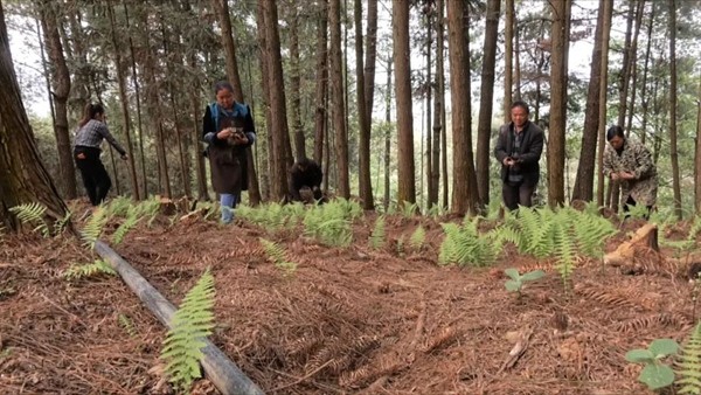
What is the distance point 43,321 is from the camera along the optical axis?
80.6 inches

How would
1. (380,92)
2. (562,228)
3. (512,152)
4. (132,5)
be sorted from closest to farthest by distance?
(562,228) < (512,152) < (132,5) < (380,92)

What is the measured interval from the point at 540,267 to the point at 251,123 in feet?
14.2

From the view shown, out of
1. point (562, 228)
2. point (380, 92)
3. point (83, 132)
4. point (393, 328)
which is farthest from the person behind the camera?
point (380, 92)

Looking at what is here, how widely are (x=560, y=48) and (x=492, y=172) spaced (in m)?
21.3

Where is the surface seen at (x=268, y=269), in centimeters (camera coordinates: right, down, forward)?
(-55, 48, 308)

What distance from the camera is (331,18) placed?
32.0 ft

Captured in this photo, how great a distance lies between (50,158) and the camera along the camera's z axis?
2339 cm

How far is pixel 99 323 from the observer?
212cm

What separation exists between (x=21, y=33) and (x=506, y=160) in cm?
1964

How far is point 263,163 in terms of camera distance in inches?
997

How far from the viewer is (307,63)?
53.7 feet

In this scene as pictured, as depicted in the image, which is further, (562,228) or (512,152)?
(512,152)

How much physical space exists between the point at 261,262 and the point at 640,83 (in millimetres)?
23064

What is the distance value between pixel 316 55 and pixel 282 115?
27.8 feet

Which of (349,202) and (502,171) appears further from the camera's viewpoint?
(349,202)

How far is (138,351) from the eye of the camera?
1.86 metres

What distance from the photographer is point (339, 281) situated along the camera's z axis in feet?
9.66

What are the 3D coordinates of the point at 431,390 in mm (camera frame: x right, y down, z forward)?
(302, 719, 1713)

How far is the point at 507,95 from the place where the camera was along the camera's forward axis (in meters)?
8.62

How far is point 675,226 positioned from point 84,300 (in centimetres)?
619

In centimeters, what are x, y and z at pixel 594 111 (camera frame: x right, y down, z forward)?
(559, -197, 1057)

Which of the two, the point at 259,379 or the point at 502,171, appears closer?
the point at 259,379
